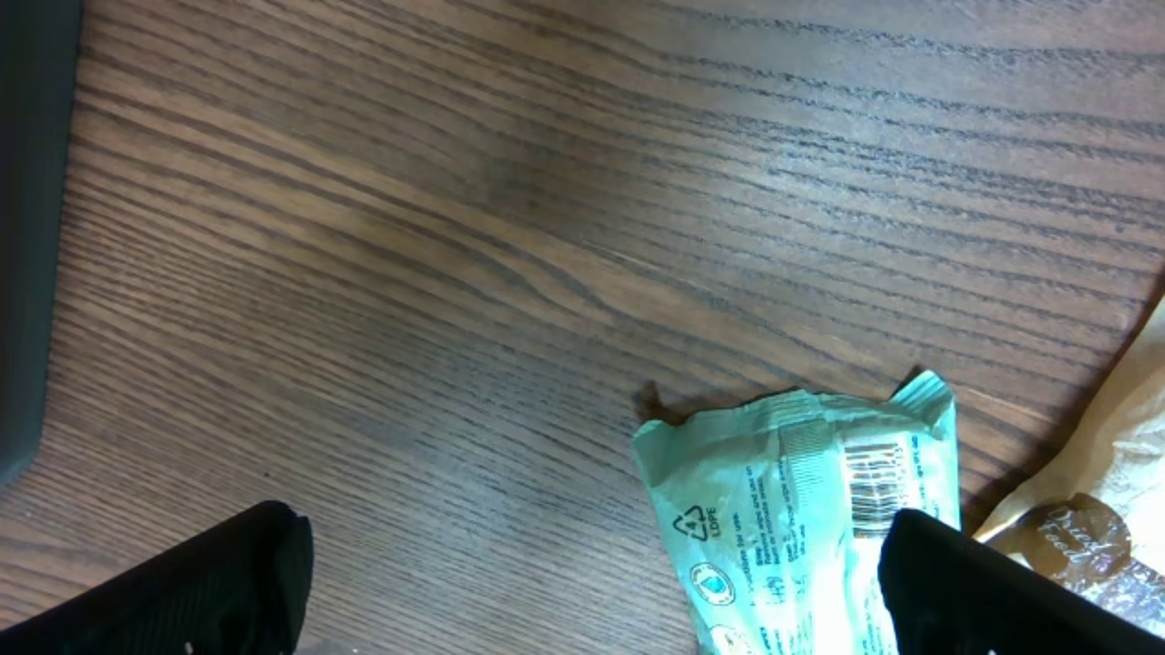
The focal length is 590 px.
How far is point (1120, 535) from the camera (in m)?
0.17
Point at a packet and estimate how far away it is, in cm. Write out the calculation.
Pixel: (783, 479)
Edge pixels: (667, 548), (957, 505)
Size in the image = √((957 - 667)² + (548 - 505)²) = 293 px
Real size ≈ 7.5 cm
Distance from the camera = focal length × real size / size in the image = 590 × 7.5 / 293 = 15.1 cm
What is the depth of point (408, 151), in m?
0.16
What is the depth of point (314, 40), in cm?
15.2
